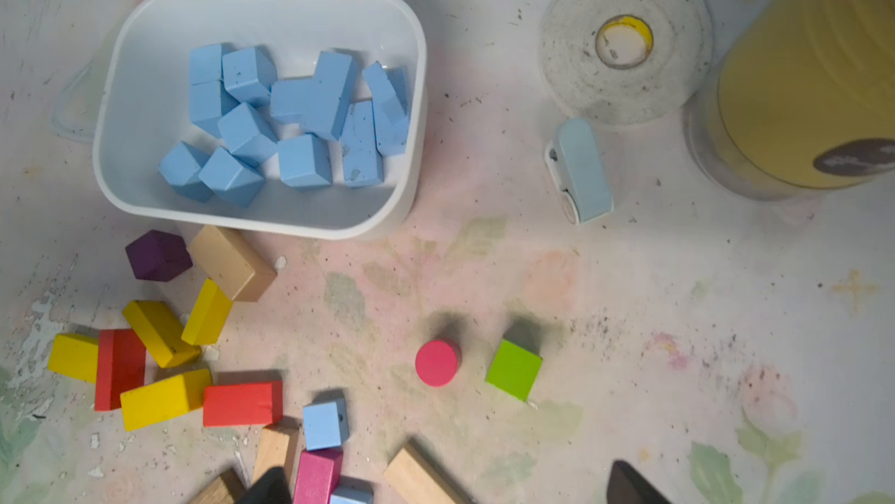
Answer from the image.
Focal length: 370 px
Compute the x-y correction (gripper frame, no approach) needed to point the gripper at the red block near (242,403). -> 15.7 centimetres to the left; 13.1 centimetres down
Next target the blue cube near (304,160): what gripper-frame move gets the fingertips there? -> 10.8 centimetres to the left; 2.8 centimetres up; 23.0 centimetres forward
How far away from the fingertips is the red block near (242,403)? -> 25.5 centimetres
